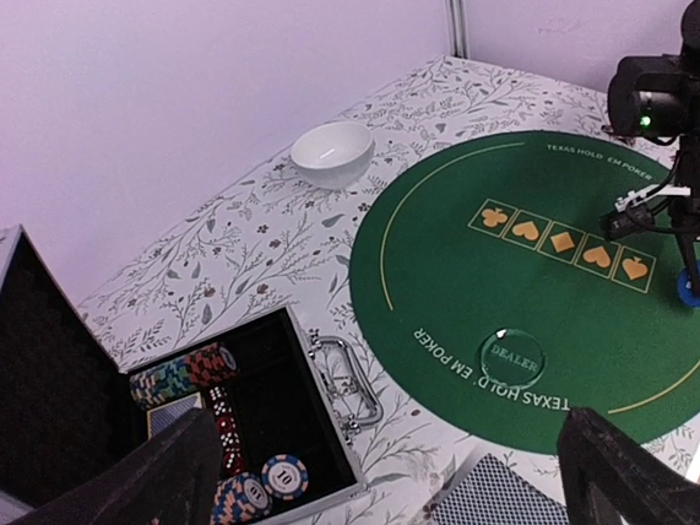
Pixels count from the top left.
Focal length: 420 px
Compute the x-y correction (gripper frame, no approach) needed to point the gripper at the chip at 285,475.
8.6 cm to the left / 22.6 cm down

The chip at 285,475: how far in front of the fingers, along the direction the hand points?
11.5 cm

